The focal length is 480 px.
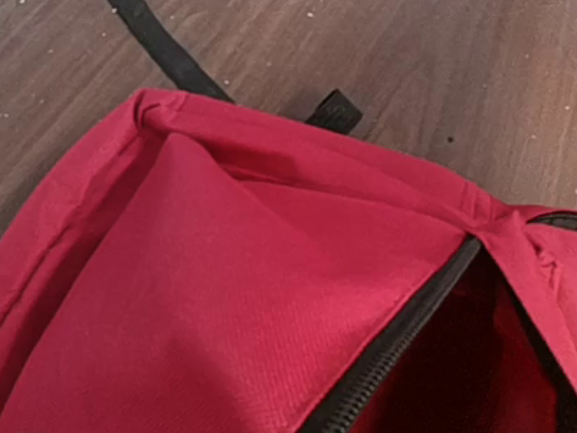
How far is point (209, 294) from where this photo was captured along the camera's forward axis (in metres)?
0.124

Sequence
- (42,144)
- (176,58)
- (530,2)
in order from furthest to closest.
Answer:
(530,2), (176,58), (42,144)

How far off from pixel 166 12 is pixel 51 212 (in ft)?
0.766

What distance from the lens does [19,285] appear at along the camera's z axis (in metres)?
0.226

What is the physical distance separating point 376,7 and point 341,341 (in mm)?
384

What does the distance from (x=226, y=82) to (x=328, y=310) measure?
283 millimetres

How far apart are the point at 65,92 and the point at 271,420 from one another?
13.25 inches

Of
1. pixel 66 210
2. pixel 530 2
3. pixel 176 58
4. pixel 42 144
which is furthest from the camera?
pixel 530 2

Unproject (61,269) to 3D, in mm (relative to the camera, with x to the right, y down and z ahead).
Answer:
(-120, 28, 236)

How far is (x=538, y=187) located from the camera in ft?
1.121

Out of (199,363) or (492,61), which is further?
(492,61)

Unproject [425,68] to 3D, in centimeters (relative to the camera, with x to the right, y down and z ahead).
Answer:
(11.5, -12.3, 38.3)

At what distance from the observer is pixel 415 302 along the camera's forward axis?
11.4 cm

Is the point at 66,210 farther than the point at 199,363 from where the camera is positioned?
Yes

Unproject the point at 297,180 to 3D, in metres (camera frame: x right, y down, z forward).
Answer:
(0.004, -0.016, 0.221)

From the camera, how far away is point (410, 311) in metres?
0.111

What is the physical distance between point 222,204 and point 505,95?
317 millimetres

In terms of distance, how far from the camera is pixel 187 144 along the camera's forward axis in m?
0.217

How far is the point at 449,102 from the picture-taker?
1.209ft

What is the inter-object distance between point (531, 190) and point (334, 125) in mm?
166

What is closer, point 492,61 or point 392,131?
point 392,131

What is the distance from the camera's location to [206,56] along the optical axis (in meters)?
0.368

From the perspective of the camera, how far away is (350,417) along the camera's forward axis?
8.4 centimetres
